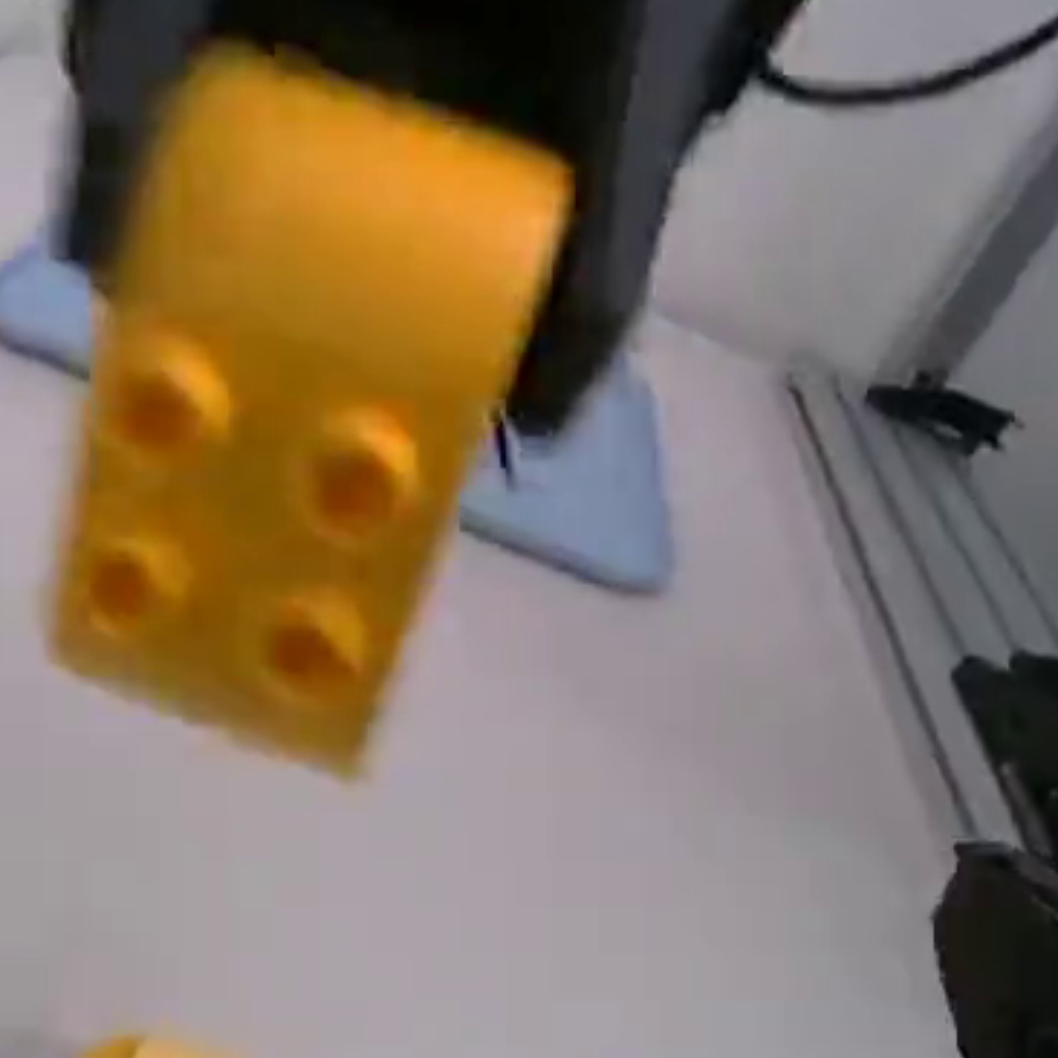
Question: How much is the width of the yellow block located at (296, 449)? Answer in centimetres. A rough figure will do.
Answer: The yellow block located at (296, 449): about 3 centimetres.

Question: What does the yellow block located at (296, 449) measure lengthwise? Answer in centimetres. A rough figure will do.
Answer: Approximately 5 centimetres.

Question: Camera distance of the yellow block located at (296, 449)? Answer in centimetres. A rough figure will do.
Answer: The camera is 9 centimetres from the yellow block located at (296, 449).

